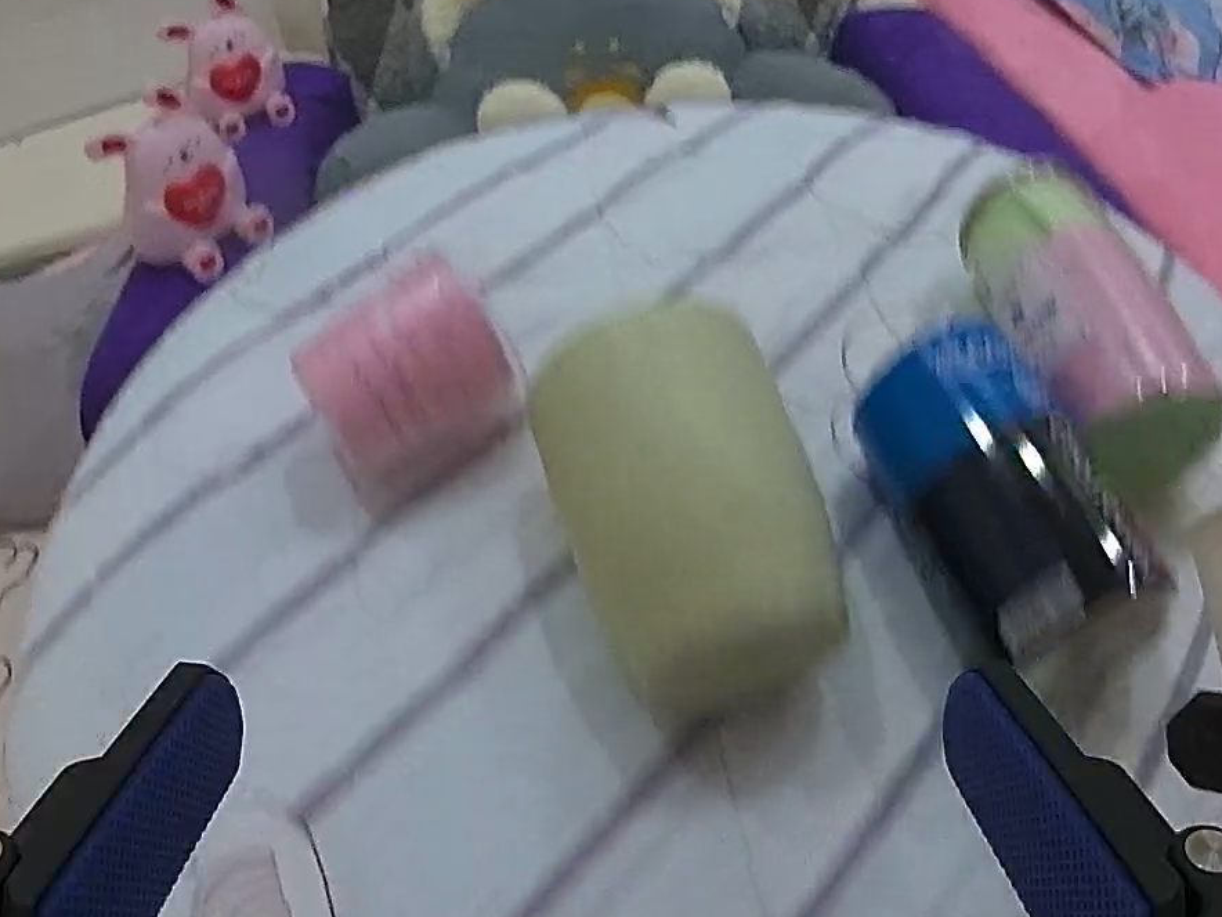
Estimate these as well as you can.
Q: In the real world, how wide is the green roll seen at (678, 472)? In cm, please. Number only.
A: 6.9
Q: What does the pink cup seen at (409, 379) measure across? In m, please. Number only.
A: 0.065
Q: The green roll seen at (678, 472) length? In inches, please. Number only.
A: 4.5
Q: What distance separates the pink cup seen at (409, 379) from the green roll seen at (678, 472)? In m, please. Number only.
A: 0.105
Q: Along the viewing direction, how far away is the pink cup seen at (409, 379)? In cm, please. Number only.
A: 28.0
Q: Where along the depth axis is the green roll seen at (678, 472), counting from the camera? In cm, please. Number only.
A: 22.1
